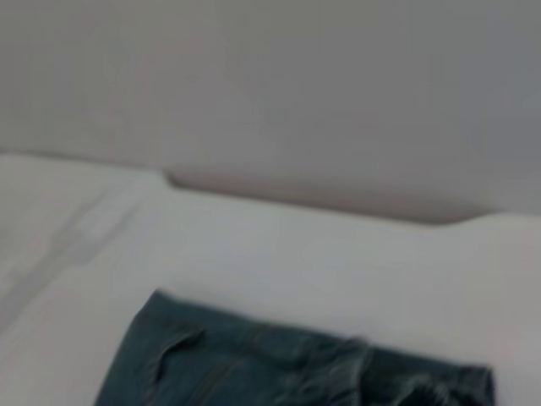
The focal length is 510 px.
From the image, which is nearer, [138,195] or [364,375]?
[364,375]

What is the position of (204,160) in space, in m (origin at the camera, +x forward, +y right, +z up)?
(0.550, -0.077, 0.048)

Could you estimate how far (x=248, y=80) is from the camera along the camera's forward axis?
16.42 inches

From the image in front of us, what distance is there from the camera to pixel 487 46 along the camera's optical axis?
0.980 feet

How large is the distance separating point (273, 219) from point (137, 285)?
14.5 centimetres

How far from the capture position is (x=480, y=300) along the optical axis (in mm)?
351

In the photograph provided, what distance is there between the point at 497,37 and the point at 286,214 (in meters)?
0.247

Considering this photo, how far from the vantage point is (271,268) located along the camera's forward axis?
44.3 cm

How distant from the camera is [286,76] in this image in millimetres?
392

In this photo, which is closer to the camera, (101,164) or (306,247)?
(306,247)

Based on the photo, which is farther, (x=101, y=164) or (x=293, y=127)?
(x=101, y=164)

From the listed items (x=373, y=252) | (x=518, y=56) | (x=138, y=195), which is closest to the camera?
(x=518, y=56)

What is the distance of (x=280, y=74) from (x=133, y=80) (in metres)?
0.177

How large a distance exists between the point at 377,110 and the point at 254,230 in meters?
0.173

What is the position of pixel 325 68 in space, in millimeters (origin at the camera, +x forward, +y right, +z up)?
(368, 36, 97)

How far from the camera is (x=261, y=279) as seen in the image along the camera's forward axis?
43.8 cm

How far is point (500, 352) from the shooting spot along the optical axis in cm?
32.3

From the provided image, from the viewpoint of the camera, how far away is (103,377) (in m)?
0.431

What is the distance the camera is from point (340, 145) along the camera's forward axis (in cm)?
42.5

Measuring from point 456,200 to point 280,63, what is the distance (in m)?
0.175

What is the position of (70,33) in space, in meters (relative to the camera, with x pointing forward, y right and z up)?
(0.488, -0.194, 0.162)

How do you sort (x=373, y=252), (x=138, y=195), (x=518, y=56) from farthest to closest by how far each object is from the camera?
(x=138, y=195) > (x=373, y=252) > (x=518, y=56)

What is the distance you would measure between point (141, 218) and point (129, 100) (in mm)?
129
